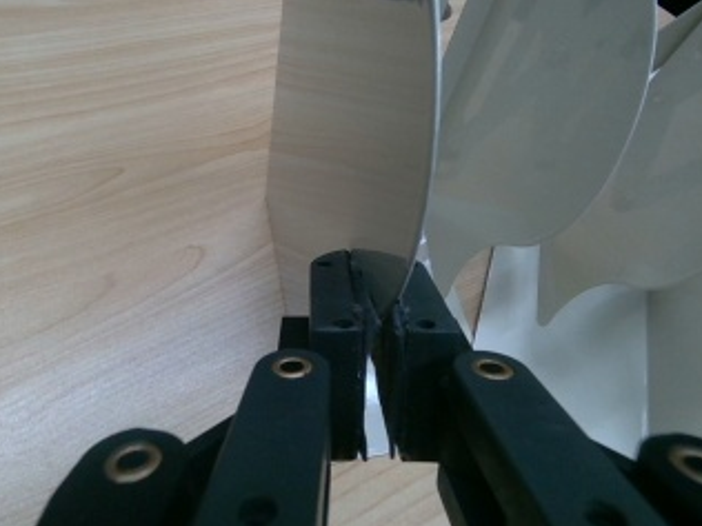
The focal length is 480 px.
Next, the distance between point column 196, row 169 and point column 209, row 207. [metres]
About 0.026m.
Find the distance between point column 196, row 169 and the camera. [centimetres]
About 25.0cm.
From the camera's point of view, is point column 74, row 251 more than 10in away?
no
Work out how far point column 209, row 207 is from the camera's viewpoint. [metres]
The camera is 0.239m from point column 209, row 207.
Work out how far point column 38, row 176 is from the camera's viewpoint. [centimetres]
Approximately 22.5cm.
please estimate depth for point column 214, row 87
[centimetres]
29.0cm.
